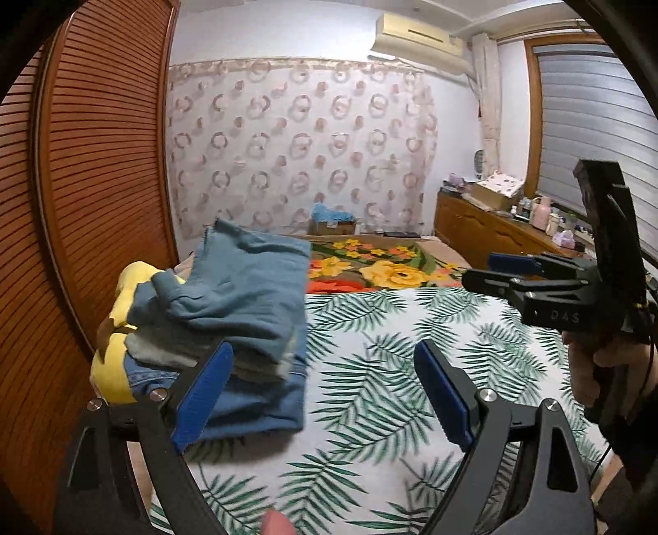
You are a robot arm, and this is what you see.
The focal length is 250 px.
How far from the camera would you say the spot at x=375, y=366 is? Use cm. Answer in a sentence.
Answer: The distance from the camera to the spot at x=375, y=366 is 29.8 centimetres.
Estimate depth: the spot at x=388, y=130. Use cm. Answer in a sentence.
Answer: The z-distance from the camera to the spot at x=388, y=130 is 171.6 centimetres.
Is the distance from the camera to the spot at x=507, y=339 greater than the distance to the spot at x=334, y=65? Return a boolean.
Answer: false
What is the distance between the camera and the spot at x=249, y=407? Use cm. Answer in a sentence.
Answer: The photo places the spot at x=249, y=407 at a depth of 17.6 centimetres.
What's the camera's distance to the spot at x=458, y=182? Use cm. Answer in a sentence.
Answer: The z-distance from the camera to the spot at x=458, y=182 is 178.3 centimetres.
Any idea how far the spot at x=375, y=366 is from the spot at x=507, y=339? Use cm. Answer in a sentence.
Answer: The spot at x=375, y=366 and the spot at x=507, y=339 sit about 24.4 centimetres from each other.
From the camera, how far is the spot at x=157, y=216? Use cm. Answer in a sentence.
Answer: The distance between the lens and the spot at x=157, y=216 is 87.4 centimetres.
